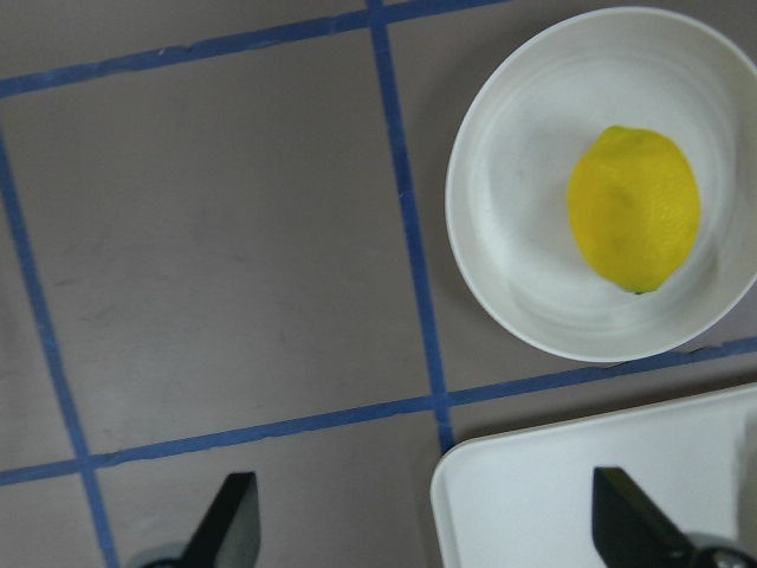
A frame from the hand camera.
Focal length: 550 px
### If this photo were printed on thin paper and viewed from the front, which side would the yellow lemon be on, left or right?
right

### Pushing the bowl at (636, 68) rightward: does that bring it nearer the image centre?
no

